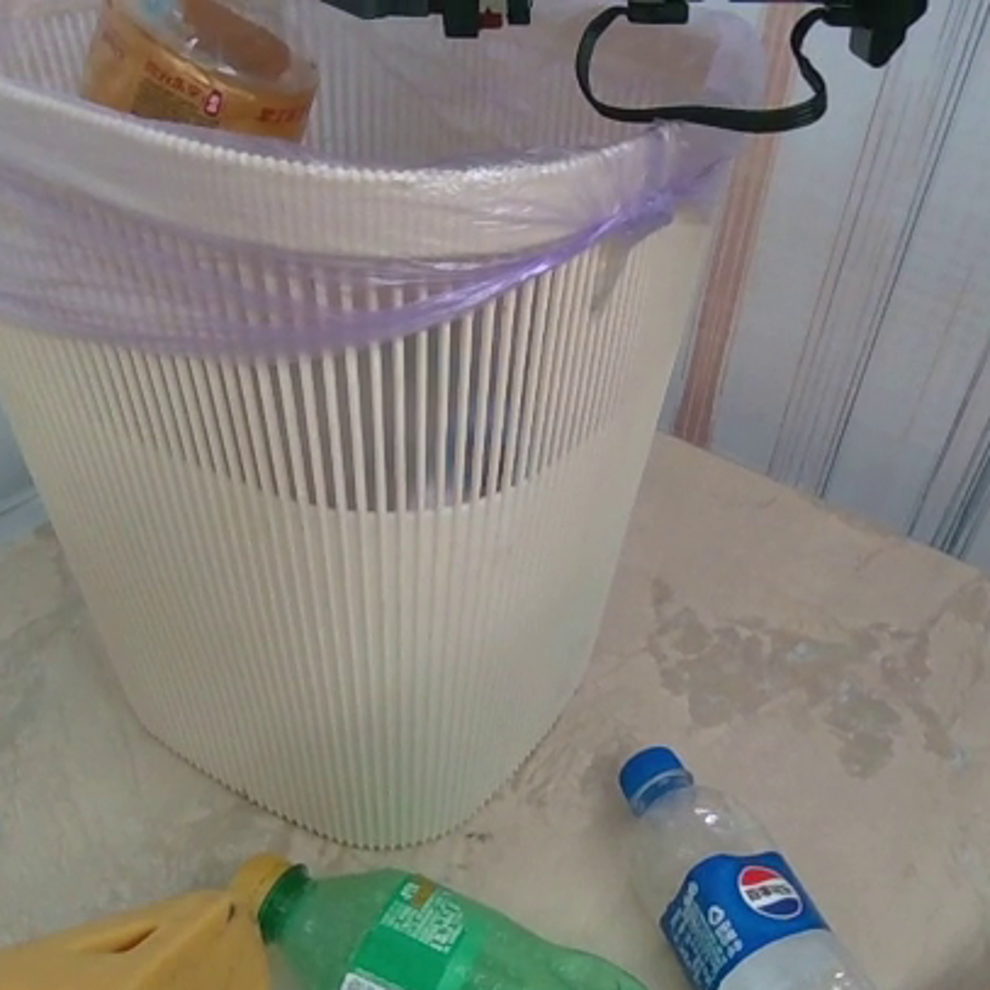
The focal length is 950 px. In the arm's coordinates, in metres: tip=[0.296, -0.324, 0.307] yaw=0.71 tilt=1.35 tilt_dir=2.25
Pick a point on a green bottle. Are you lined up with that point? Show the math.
Green bottle: at (460, 986)
Where the gripper would land if lowered straight down: below the image
Gap right in the image ≈ -0.025 m
Gap up in the image ≈ 0.111 m
Image right, in the arm's axes = (cos(yaw), sin(yaw)) = (cos(0.71), sin(0.71)) = (0.758, 0.652)
Image up, in the arm's axes = (-sin(yaw), cos(yaw)) = (-0.652, 0.758)
Move = gap right × image right + gap up × image up = -0.025 × (0.758, 0.652) + 0.111 × (-0.652, 0.758) = (-0.091, 0.068) m
Target = tip + move = (0.296, -0.324) + (-0.091, 0.068) = (0.205, -0.256) m
Distance to move = √((-0.091)² + 0.068²) = 0.114 m
Lined up (within 0.02 m)? 0.114 ≥ 0.02, so no
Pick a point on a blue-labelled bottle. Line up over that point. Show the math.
Blue-labelled bottle: at (762, 935)
Where the gripper would land if lowered straight down: below the image
Gap right in the image ≈ 0.084 m
Gap up in the image ≈ 0.140 m
Image right, in the arm's axes = (cos(yaw), sin(yaw)) = (cos(0.71), sin(0.71)) = (0.758, 0.652)
Image up, in the arm's axes = (-sin(yaw), cos(yaw)) = (-0.652, 0.758)
Move = gap right × image right + gap up × image up = 0.084 × (0.758, 0.652) + 0.140 × (-0.652, 0.758) = (-0.028, 0.161) m
Target = tip + move = (0.296, -0.324) + (-0.028, 0.161) = (0.268, -0.163) m
Distance to move = √((-0.028)² + 0.161²) = 0.163 m
Lined up before the move (within 0.02 m)? 0.163 ≥ 0.02, so no
